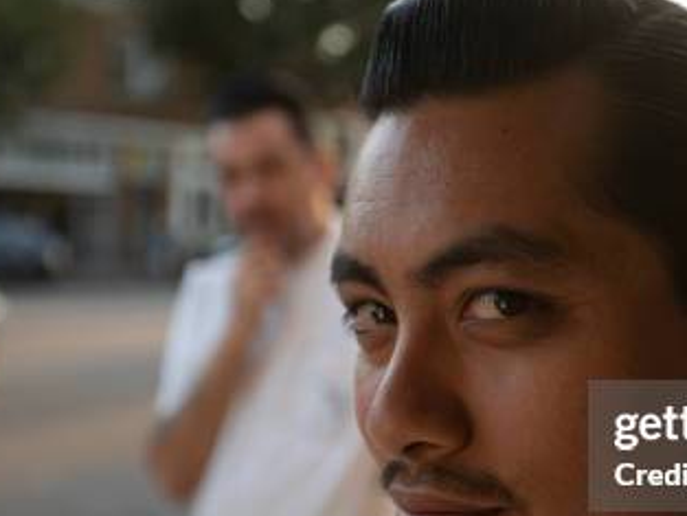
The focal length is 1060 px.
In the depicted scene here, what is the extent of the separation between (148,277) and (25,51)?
495 cm

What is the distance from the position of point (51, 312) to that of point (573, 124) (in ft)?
50.5

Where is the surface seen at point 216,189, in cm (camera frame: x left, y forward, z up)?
(29, 252, 16)

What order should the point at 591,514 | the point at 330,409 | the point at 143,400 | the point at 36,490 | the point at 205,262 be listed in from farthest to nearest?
the point at 143,400
the point at 36,490
the point at 205,262
the point at 330,409
the point at 591,514

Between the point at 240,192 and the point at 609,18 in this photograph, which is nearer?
the point at 609,18

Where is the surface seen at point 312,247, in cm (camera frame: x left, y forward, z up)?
(6, 227, 2)

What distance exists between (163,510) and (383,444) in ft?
18.3

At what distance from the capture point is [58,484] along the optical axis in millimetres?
6485

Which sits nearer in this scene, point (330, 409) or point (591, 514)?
point (591, 514)

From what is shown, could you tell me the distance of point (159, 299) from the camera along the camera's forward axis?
1873cm

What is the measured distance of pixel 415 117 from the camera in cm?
87

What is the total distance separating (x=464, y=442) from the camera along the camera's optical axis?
785mm

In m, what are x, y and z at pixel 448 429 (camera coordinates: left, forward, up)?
(-0.08, 0.78, -0.13)

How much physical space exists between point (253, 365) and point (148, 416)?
6600 mm

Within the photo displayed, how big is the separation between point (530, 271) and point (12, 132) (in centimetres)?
2137

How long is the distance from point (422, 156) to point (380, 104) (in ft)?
0.29

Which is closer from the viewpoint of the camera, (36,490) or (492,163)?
(492,163)

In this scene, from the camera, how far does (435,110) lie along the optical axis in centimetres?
85

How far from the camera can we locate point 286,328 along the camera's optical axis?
214cm

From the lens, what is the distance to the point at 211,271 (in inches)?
93.5

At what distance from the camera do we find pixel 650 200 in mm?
781

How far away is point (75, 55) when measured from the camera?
801 inches

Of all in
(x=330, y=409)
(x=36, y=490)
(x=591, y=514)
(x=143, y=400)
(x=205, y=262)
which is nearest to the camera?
(x=591, y=514)
